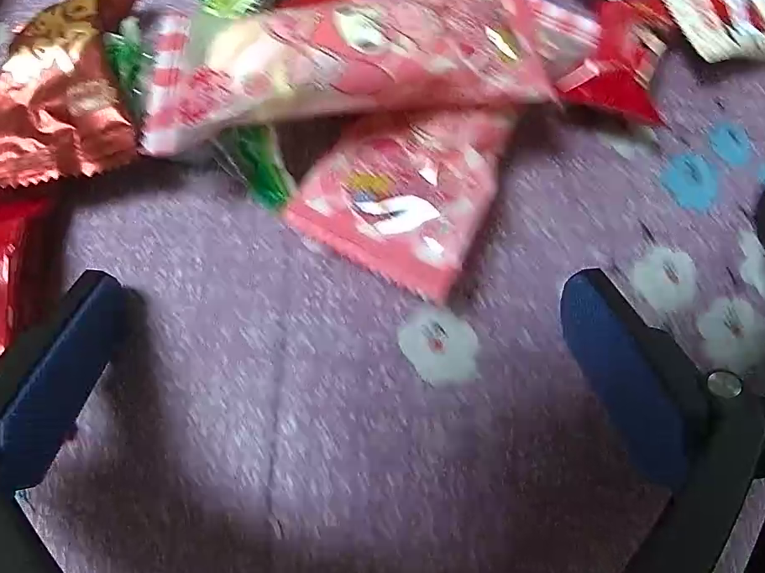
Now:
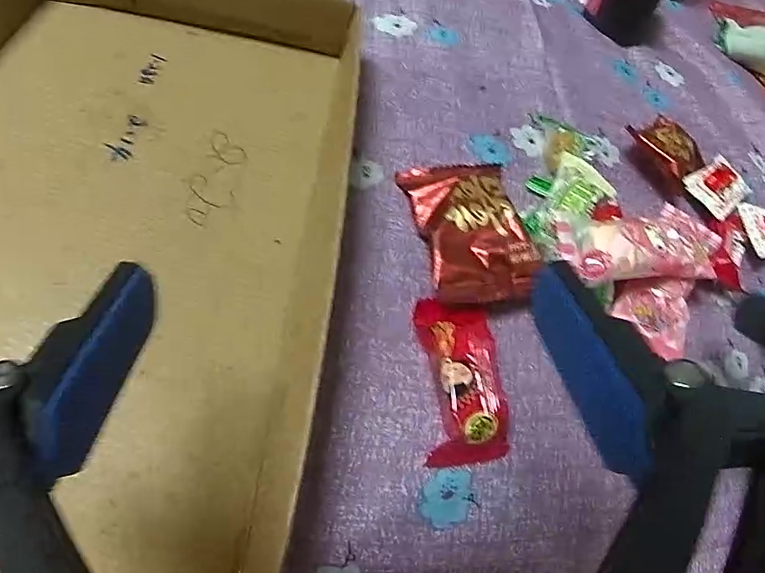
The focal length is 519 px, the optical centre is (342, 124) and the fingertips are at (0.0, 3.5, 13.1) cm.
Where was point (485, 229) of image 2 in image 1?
[48, 72]
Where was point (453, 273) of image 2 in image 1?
out of view
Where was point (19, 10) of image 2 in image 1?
out of view
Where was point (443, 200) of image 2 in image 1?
[18, 44]
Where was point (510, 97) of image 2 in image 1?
out of view
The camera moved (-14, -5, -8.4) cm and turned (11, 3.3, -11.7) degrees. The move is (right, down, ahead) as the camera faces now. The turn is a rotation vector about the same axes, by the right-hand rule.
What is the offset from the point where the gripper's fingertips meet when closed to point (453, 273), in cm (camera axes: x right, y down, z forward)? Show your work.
In image 1: out of view, so can't triangulate
Depth by eye ≈ 18.6 cm
Right of the camera ≈ 4.2 cm
Down from the camera ≈ 5.6 cm
From the fingertips = (right, down, depth) − fingertips = (4.2, 5.6, 18.6) − (0.0, 3.5, 13.1) = (4.2, 2.1, 5.5) cm
Would the fingertips close on that exact spot? no
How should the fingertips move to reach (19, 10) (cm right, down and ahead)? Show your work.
In image 1: out of view, so can't triangulate
Depth by eye ≈ 25.2 cm
Right of the camera ≈ -18.6 cm
Down from the camera ≈ -6.6 cm
From the fingertips = (right, down, depth) − fingertips = (-18.6, -6.6, 25.2) − (0.0, 3.5, 13.1) = (-18.6, -10.1, 12.1) cm
Would the fingertips close on that exact spot? no
